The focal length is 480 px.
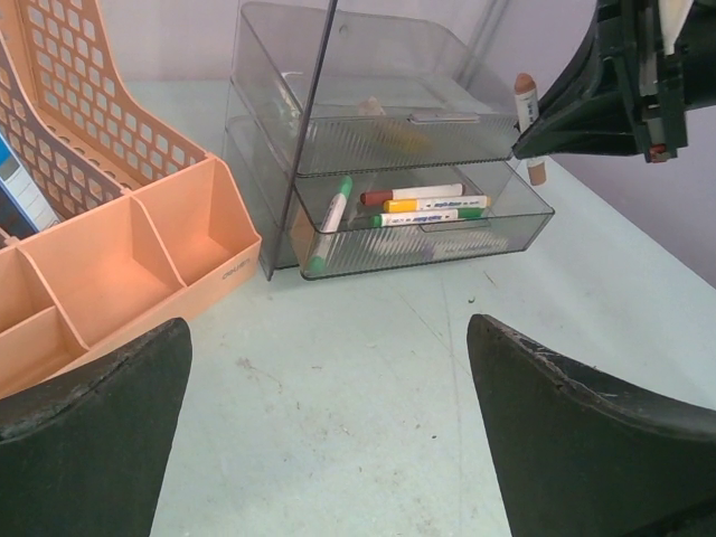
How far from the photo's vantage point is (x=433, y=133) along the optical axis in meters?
0.396

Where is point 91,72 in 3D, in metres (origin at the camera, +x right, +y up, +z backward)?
(-0.237, 0.175, -0.412)

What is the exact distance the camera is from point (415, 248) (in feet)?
1.284

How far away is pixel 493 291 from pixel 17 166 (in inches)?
16.66

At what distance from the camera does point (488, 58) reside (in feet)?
2.904

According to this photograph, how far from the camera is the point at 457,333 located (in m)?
0.449

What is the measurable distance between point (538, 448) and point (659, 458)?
3.8 cm

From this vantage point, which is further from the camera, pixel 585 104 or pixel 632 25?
pixel 585 104

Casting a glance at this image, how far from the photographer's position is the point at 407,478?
338 mm

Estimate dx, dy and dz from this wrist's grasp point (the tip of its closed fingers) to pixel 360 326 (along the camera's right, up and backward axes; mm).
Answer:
(11, -32, -273)

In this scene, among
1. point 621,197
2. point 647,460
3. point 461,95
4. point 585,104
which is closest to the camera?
point 647,460

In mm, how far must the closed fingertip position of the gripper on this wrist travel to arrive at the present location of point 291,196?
227

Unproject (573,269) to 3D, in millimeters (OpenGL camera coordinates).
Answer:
(252, -1, -578)

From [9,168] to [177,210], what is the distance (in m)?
0.135

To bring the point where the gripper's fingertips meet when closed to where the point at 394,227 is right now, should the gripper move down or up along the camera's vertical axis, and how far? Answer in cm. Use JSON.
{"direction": "up", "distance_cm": 4.9}

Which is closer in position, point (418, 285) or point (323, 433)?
point (323, 433)

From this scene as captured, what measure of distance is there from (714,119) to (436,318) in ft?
1.608

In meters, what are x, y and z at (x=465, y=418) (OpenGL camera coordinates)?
(0.085, -0.120, -0.387)

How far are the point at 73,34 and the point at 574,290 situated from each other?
0.559 metres

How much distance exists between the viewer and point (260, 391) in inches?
13.78

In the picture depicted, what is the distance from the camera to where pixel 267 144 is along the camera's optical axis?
384 millimetres

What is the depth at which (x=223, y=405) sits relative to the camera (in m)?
0.334

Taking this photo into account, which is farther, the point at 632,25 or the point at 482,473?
the point at 482,473

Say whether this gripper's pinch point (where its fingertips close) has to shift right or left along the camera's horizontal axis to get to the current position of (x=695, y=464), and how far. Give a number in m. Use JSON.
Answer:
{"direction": "right", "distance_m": 0.050}

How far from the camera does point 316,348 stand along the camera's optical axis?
15.42 inches

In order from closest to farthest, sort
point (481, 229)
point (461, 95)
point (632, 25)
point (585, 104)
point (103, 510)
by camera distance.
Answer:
point (103, 510) → point (632, 25) → point (585, 104) → point (481, 229) → point (461, 95)

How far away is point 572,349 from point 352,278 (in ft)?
0.743
